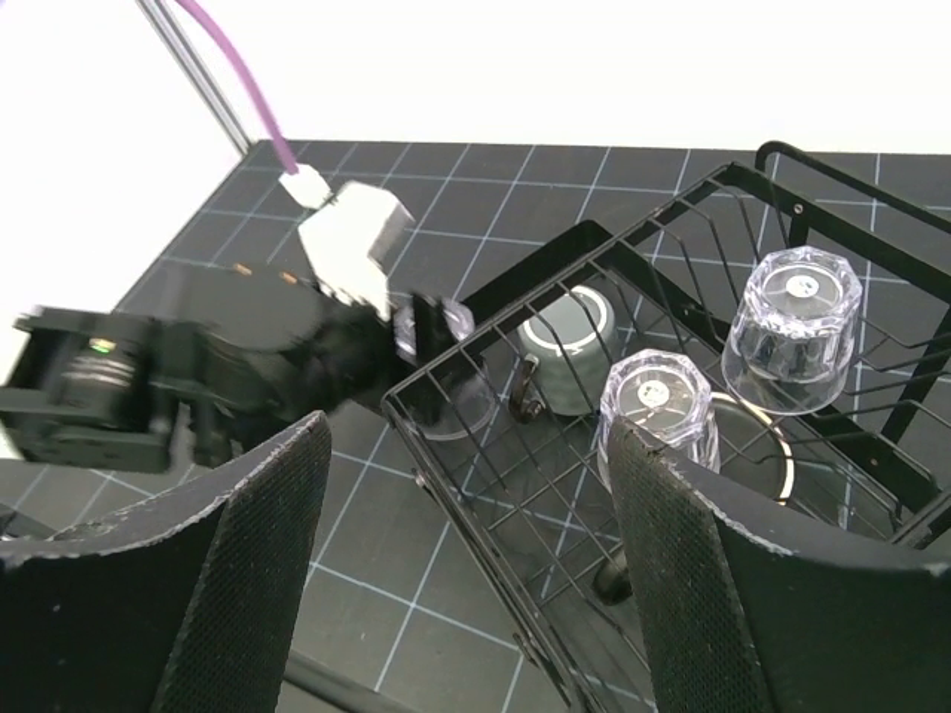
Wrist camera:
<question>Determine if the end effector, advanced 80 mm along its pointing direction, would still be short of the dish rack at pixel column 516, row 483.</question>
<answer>yep</answer>
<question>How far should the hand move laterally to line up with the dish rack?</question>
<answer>right 38 mm</answer>
